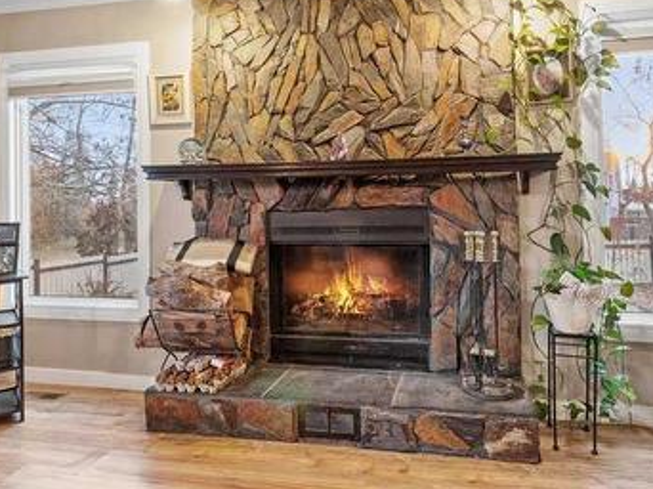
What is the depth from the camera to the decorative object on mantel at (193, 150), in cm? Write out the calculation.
Opposite edges: (177, 150), (204, 150)
Real size parallel to the image plane ≈ 16.2 cm
Apparent size = 204 - 177 = 27 px
Focal length ≈ 530 px
Distance from the camera = focal length * real size / apparent size = 530 * 16.2 / 27 = 318.0 cm
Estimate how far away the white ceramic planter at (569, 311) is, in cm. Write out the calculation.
Opposite edges: (547, 312), (594, 312)
Real size parallel to the image plane ≈ 22.7 cm
Apparent size = 594 - 547 = 47 px
Distance from the camera = focal length * real size / apparent size = 530 * 22.7 / 47 = 256.0 cm
